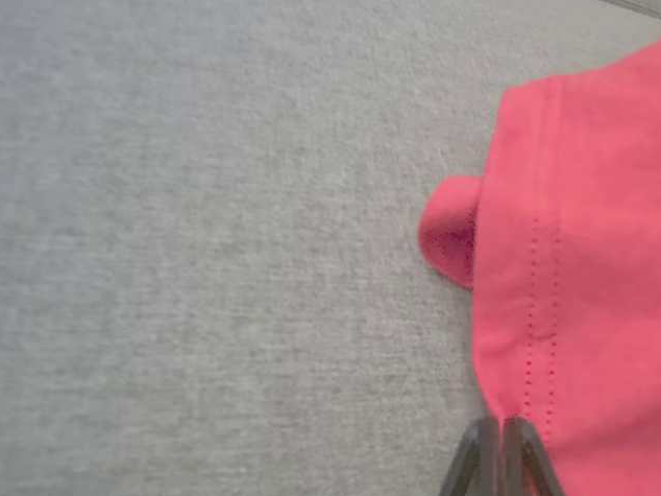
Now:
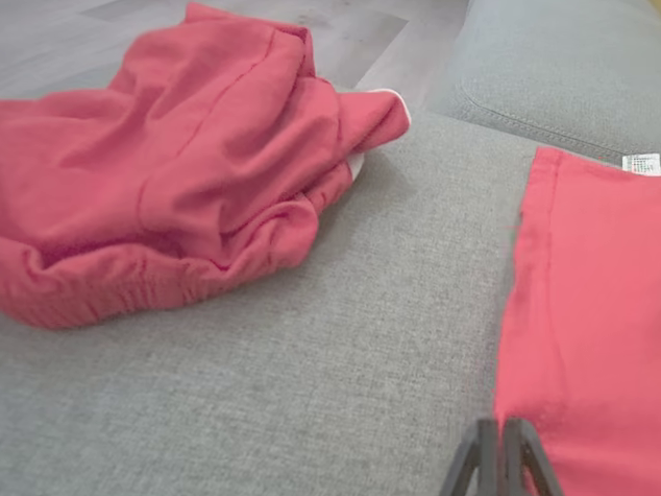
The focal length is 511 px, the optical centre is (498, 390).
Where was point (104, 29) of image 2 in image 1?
out of view
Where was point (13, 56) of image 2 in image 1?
out of view
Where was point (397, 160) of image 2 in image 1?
out of view
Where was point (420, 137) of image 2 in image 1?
out of view
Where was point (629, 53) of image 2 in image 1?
out of view
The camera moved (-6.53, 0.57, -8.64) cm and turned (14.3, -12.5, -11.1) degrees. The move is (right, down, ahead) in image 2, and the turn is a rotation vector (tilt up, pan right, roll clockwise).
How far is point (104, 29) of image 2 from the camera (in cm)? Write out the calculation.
Match in image 1: out of view, so can't triangulate
Depth by eye ≈ 121.8 cm
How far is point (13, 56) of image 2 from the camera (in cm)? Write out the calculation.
Match in image 1: out of view, so can't triangulate
Depth by eye ≈ 101.6 cm
